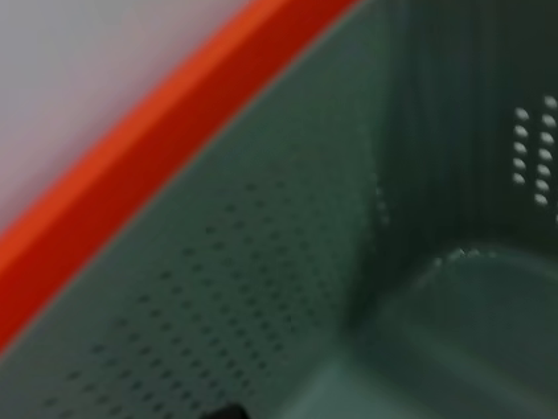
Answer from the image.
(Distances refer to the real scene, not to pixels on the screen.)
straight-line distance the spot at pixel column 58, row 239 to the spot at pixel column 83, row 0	6 centimetres
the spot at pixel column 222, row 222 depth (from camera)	26 centimetres
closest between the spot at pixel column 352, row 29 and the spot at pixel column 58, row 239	the spot at pixel column 58, row 239
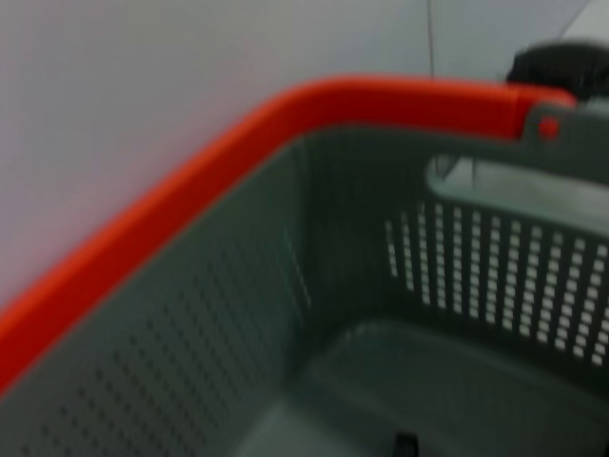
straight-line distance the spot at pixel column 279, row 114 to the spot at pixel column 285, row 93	1 centimetre
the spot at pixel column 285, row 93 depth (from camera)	29 centimetres
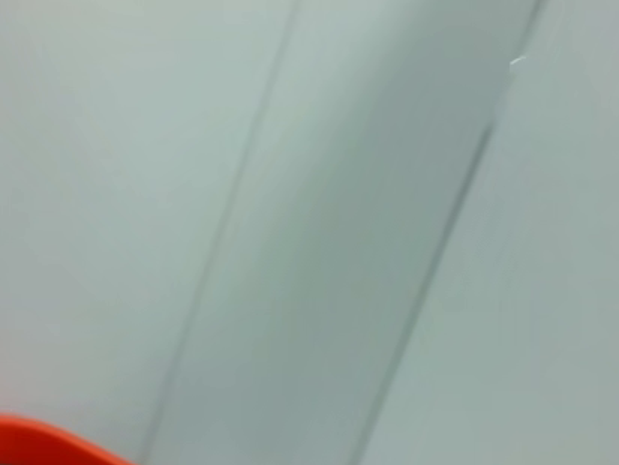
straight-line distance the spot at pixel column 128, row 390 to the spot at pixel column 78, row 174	17 centimetres
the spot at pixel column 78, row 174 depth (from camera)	45 centimetres
